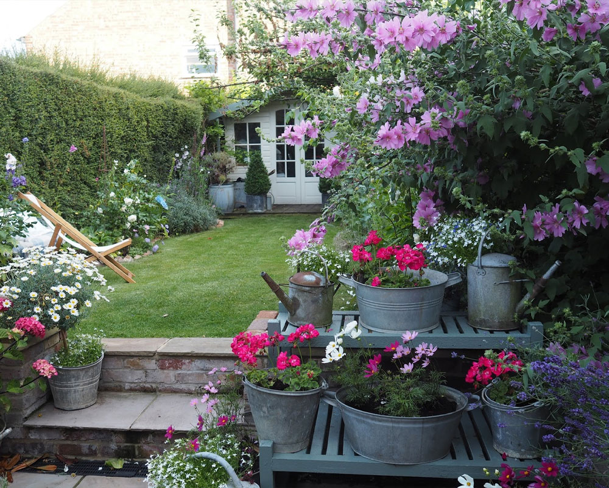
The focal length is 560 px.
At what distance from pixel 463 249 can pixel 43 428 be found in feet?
7.16

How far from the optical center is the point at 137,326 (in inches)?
146

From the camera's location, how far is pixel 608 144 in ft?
7.07

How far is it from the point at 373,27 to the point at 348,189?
0.84 metres

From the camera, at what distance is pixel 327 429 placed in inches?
90.8

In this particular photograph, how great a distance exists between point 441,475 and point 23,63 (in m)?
6.30

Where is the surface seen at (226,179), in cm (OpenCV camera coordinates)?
(-162, -133, 1148)

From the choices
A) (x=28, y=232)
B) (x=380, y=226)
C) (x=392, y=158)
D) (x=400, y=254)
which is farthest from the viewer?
(x=28, y=232)

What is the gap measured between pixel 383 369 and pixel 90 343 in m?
1.56

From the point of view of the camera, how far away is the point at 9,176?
4934mm

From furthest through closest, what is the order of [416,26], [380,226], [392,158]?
[380,226]
[392,158]
[416,26]

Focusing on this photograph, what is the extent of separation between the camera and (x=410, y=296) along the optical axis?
7.07 ft

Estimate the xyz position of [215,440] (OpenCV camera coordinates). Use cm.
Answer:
(-36, 79, 224)

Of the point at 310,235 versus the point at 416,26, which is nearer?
the point at 416,26

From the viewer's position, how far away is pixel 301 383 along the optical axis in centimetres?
207

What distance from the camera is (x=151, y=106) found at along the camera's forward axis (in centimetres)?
898

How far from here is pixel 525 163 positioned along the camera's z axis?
94.2 inches

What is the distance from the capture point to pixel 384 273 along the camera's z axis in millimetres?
2338

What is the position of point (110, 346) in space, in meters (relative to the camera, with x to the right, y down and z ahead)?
(-1.07, 0.57, 3.08)

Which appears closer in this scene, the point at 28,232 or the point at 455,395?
the point at 455,395

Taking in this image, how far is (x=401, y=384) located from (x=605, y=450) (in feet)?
2.26

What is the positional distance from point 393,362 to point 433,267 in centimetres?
51

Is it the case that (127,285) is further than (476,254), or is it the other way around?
(127,285)
